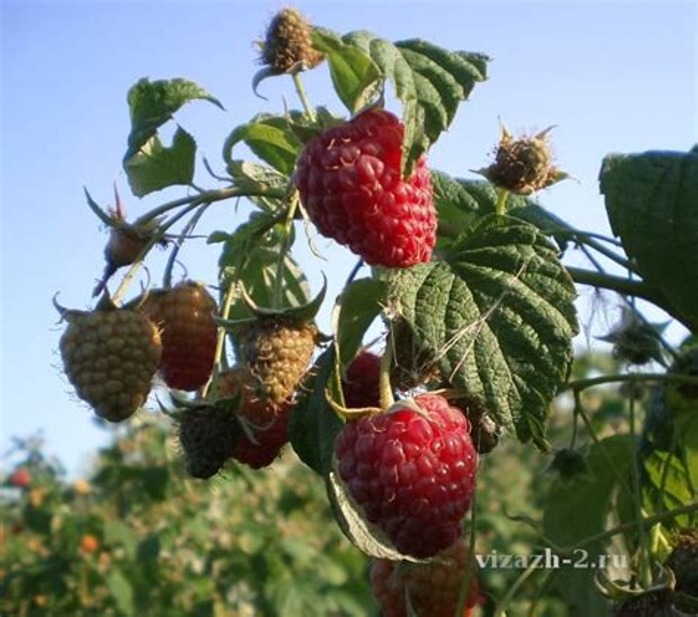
Width across the green leaf at column 496, row 320, please.
[a] 38 millimetres
[b] 67 millimetres
[c] 116 millimetres
[d] 22 millimetres
a
Is the unripe green raspberry at column 111, row 360 small enough across to fit a 40 millimetres opening?
[a] No
[b] Yes
b
What distance is there between the unripe green raspberry at column 111, row 360 and the large red raspberry at column 411, row 473?
[a] 66 millimetres
[b] 213 millimetres
[c] 119 millimetres
a
From this vantage point, how far off is the unripe green raspberry at column 111, row 360?
[a] 611 millimetres
[b] 363 millimetres
b
I'm curious how wide the large red raspberry at column 411, row 473 is.
[a] 26 millimetres
[b] 52 millimetres
a
At what distance from the camera does the green leaf at column 496, row 320 appear?
[a] 334 millimetres
[b] 1435 millimetres
[c] 692 millimetres
[d] 161 millimetres
a
how long is the thing, the thin stem at column 638, row 502
[a] 38 millimetres
[b] 17 millimetres
[c] 84 millimetres
a
